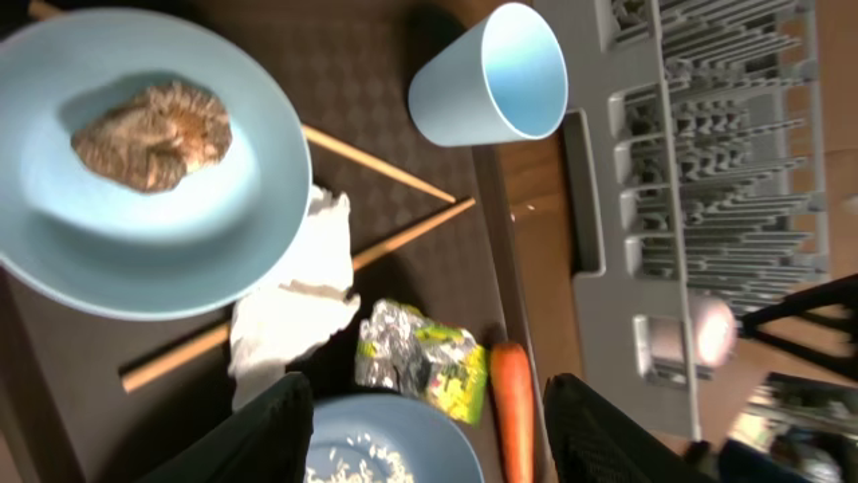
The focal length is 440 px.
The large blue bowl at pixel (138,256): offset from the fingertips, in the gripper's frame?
13.3 cm to the left; 2.0 cm down; 10.3 cm forward

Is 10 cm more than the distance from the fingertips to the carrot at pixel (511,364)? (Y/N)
N

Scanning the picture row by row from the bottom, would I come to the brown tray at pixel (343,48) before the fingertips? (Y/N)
N

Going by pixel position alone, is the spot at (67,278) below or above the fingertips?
above

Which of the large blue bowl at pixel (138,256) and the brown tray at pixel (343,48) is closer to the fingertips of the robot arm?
the large blue bowl

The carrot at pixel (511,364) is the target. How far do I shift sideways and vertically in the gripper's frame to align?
6.0 cm to the right; 15.5 cm down

